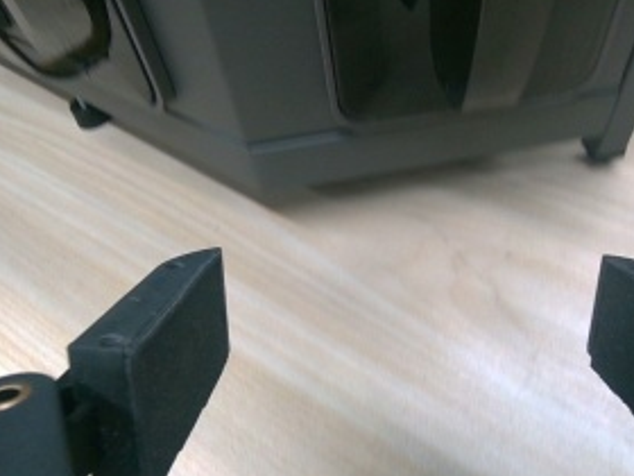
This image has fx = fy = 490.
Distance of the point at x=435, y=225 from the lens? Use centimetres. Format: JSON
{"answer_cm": 17.4}
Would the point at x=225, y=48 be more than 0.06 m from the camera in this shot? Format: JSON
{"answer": true}
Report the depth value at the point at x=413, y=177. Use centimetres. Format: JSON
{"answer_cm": 19.0}
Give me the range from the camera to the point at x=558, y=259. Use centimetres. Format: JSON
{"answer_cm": 15.7}
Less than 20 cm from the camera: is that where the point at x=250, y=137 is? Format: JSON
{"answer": true}
